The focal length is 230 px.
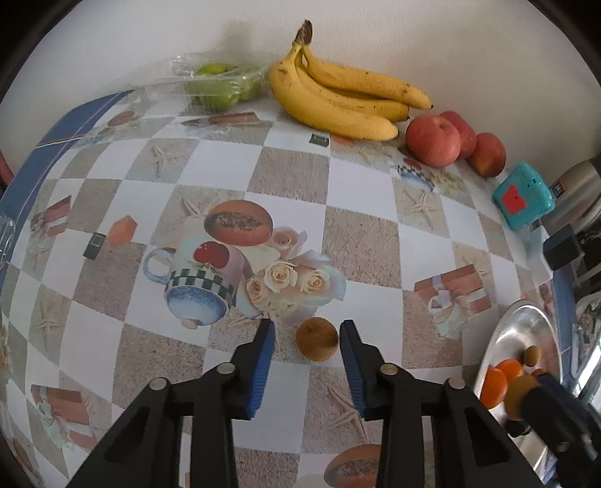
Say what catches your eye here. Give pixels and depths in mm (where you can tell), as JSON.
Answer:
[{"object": "crinkled clear plastic bag", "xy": [210, 81]}, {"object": "glossy checkered tablecloth", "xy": [361, 239], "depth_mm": 178}]

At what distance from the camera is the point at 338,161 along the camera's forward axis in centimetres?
21.0

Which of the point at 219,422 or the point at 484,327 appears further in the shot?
the point at 484,327

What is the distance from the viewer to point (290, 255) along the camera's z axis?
6.44 inches

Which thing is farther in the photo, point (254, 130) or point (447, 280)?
point (254, 130)

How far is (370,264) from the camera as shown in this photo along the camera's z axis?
0.171 meters

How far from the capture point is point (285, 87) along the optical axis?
20.3 centimetres

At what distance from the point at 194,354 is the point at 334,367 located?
0.090m

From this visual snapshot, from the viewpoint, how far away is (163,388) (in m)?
0.062

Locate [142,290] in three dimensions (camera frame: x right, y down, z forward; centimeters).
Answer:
(-11.5, 1.9, 13.4)

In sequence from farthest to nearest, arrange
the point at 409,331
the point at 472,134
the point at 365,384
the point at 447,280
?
the point at 472,134, the point at 447,280, the point at 409,331, the point at 365,384

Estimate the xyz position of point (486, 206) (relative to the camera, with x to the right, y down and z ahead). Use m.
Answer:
(0.259, -0.083, 0.246)

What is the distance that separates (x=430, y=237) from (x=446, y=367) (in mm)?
118

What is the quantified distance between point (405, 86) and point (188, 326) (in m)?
0.355

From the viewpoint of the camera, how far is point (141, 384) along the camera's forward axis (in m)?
0.108

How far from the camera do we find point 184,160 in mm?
183

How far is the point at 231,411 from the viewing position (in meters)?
0.064

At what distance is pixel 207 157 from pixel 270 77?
131 mm
